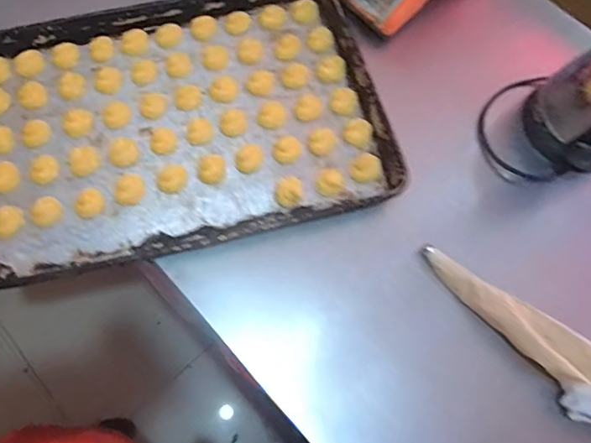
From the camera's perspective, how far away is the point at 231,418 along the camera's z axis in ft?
4.518

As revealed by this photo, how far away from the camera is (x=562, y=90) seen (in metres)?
0.776

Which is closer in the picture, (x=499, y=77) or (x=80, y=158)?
(x=80, y=158)

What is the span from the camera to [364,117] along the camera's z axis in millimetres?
768

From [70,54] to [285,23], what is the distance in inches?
13.67

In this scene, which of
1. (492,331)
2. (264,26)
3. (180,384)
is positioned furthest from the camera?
(180,384)

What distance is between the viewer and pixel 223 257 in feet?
2.341

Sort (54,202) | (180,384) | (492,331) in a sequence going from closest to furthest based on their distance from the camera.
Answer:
(54,202) → (492,331) → (180,384)

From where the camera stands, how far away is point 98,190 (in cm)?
67.1

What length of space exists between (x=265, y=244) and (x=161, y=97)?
0.266 meters

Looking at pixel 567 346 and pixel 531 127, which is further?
pixel 531 127

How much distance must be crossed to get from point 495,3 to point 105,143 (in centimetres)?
69.6

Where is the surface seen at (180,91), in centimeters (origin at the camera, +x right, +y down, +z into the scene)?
(-17.6, -19.7, 73.6)

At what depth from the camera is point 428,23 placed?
2.862 feet

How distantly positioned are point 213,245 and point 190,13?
0.387m

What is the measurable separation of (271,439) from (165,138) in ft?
3.030

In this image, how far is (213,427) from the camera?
1.381 metres

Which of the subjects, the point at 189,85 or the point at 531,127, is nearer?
the point at 189,85

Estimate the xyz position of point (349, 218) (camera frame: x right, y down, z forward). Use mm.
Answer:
(69, -6, 737)

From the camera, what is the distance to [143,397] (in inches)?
55.96

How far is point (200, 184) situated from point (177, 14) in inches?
11.49

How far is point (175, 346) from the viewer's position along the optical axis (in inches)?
56.42

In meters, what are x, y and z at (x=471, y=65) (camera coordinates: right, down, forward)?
(0.274, -0.254, 0.866)
